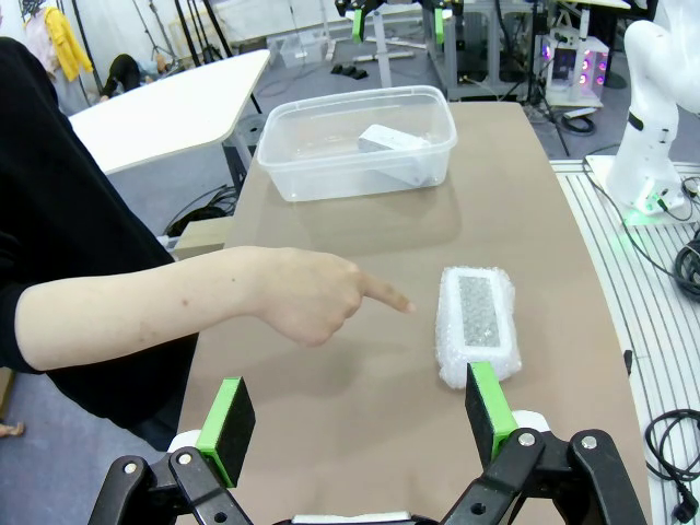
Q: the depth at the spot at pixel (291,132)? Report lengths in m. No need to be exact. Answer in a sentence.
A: The distance between the lens and the spot at pixel (291,132) is 0.75 m.
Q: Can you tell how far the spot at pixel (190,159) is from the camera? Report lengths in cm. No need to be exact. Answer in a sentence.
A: From the viewpoint of this photo, the spot at pixel (190,159) is 252 cm away.
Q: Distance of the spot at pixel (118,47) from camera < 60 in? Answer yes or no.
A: no
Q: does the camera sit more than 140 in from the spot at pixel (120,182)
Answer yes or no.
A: no
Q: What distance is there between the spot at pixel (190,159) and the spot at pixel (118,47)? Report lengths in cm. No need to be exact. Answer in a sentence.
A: From the spot at pixel (190,159) to the spot at pixel (118,47) it is 219 cm.
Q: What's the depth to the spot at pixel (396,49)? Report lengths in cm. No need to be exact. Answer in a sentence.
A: Measured from the camera, the spot at pixel (396,49) is 316 cm away.
